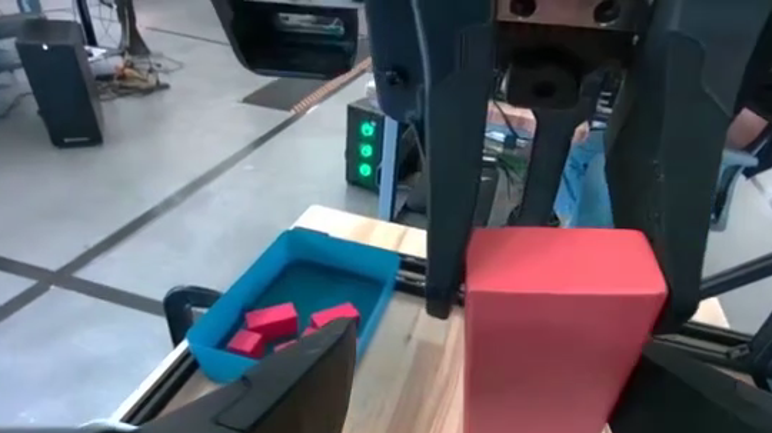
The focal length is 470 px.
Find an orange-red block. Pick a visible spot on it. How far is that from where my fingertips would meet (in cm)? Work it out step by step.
Where the fingertips would meet: pixel (482, 342), depth ~ 11.0 cm
Orange-red block: pixel (558, 343), depth ~ 8.5 cm
Ahead = object depth - fingertip depth = 8.5 - 11.0 = -2.5 cm
Right of the fingertips ~ 1.2 cm
Down from the fingertips ~ -0.4 cm
Straight-line distance = sqrt(ahead**2 + right**2 + down**2) = sqrt((-2.5)**2 + 1.2**2 + (-0.4)**2) = 2.8 cm
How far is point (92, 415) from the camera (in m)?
1.374
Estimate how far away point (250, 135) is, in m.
3.263
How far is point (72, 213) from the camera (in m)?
2.258
